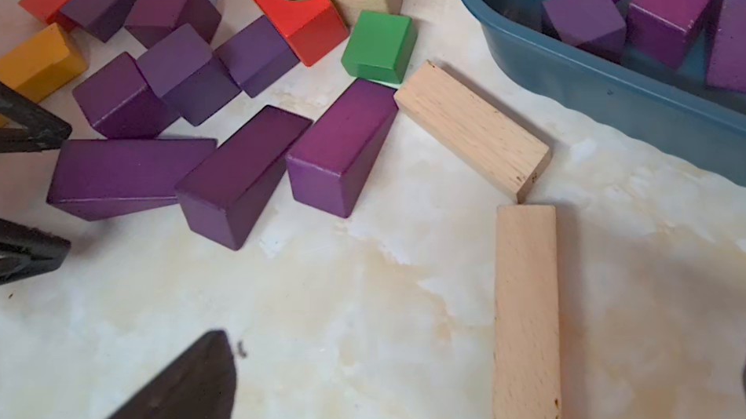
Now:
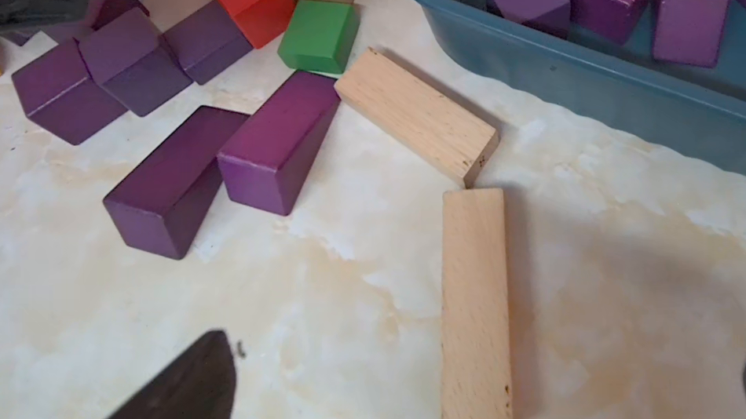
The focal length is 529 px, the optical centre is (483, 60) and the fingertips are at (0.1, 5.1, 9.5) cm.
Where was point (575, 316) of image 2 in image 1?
[623, 335]
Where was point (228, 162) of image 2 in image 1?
[294, 163]
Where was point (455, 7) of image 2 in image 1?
[518, 30]
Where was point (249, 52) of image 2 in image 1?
[295, 66]
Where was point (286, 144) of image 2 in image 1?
[349, 150]
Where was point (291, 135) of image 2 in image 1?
[353, 141]
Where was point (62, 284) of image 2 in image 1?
[139, 268]
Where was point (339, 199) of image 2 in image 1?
[396, 206]
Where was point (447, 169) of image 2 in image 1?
[500, 184]
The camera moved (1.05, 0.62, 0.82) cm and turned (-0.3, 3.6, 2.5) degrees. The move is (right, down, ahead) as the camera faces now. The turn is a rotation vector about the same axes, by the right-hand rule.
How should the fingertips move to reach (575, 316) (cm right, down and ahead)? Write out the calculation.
Same point in image 1: (623, 335)
Lens distortion: small
Corrected for the turn = (623, 335) rotated by (0.3, -3.6, -2.5) degrees = (599, 322)
Disparity in x = 599 − 575 = 24 px
Pixels from centre = 599 − 483 = 116 px
Depth = (focal length × move right − pixels from centre × move ahead) / disparity = (529 × 1.05 − 116 × 0.82) / 24 = (555.45 − 95.12) / 24 = 460.33 / 24 = 19.2 cm
Right of the camera ≈ 3.3 cm
Down from the camera ≈ 8.7 cm
From the fingertips = (right, down, depth) − fingertips = (3.3, 8.7, 19.2) − (0.1, 5.1, 9.5) = (3.2, 3.6, 9.7) cm
If I closed now, would that point be between the fingertips? no
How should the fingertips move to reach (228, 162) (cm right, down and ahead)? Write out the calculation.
Same point in image 1: (294, 163)
Lens distortion: small
Corrected for the turn = (294, 163) rotated by (0.3, -3.6, -2.5) degrees = (261, 172)
Disparity in x = 261 − 228 = 33 px
Pixels from centre = 261 − 483 = -222 px
Depth = (focal length × move right − pixels from centre × move ahead) / disparity = (529 × 1.05 − (-222) × 0.82) / 33 = (555.45 − (-182.04)) / 33 = 737.49 / 33 = 22.3 cm
Right of the camera ≈ -10.8 cm
Down from the camera ≈ 4.0 cm
From the fingertips = (right, down, depth) − fingertips = (-10.8, 4.0, 22.3) − (0.1, 5.1, 9.5) = (-10.9, -1.1, 12.8) cm
If I closed now, would that point be between the fingertips? no
